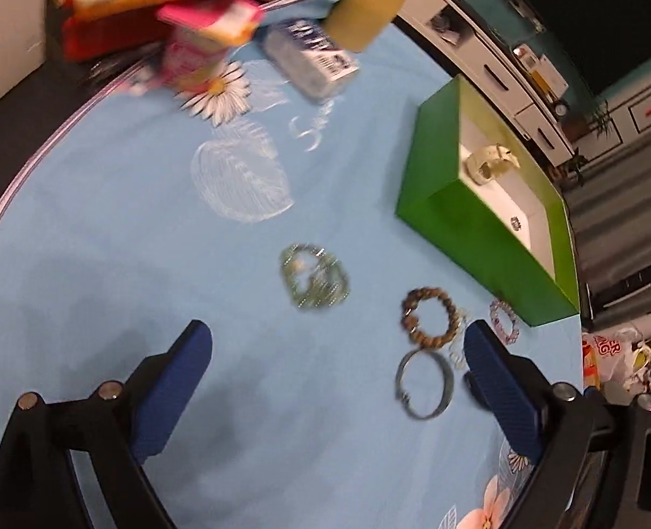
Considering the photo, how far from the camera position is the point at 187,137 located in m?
0.199

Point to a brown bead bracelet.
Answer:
[429, 317]

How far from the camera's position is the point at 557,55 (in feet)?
4.779

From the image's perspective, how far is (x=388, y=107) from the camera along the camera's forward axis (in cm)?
34.5

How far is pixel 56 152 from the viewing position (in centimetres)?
14.4

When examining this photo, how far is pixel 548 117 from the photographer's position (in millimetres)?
1642

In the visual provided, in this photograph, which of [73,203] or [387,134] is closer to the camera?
[73,203]

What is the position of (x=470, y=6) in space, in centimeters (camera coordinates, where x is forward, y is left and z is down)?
(139.3, -86.9, -152.0)

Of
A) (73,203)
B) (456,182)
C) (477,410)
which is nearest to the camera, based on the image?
(73,203)

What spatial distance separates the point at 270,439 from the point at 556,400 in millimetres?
157

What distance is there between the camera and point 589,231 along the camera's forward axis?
2.042m

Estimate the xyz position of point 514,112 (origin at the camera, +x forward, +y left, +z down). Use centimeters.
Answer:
(170.8, -121.6, -94.7)

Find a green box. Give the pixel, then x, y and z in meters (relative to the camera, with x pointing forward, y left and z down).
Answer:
(450, 207), at (0.258, -0.103, -0.046)

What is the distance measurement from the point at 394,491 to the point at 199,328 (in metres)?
0.200

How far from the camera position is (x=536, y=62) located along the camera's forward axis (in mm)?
1547

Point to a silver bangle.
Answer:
[426,385]

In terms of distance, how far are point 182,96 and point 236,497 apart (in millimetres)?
265

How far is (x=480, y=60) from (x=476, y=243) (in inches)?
71.21

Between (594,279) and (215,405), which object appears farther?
(594,279)

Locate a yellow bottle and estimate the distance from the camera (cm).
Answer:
(374,4), 28.5 cm

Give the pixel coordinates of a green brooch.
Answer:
(315, 277)

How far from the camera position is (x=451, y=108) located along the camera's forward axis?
30.1 centimetres

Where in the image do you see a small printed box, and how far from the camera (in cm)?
(310, 53), 25.0 cm
